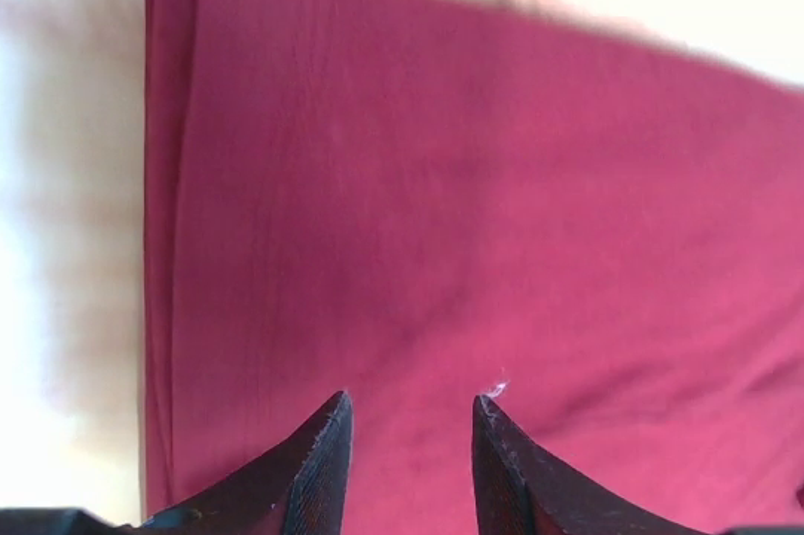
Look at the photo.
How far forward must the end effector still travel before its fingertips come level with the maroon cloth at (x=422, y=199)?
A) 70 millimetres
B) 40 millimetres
B) 40 millimetres
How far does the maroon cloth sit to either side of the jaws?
3 millimetres right
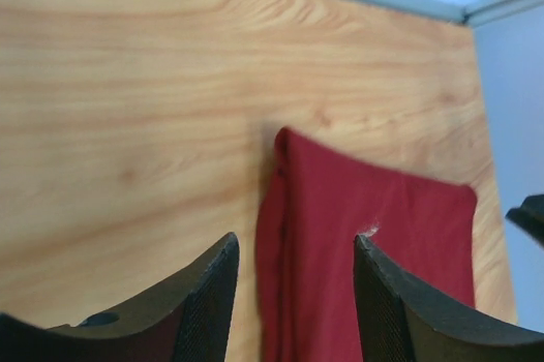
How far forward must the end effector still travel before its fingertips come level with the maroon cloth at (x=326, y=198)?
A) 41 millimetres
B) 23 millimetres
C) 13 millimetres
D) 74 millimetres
D) 74 millimetres
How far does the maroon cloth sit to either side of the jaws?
18 millimetres right
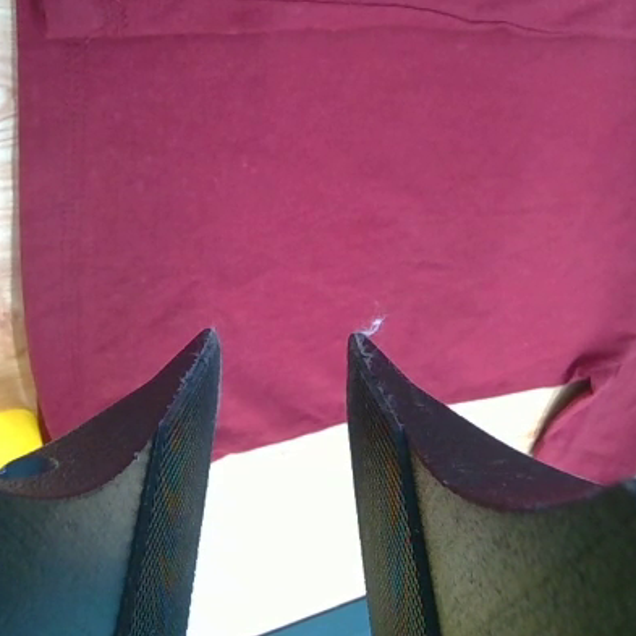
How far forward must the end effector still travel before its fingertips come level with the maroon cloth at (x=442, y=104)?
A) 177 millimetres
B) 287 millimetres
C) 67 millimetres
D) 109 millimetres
A) 177 millimetres
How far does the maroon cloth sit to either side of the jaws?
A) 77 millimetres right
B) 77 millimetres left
A) 77 millimetres right
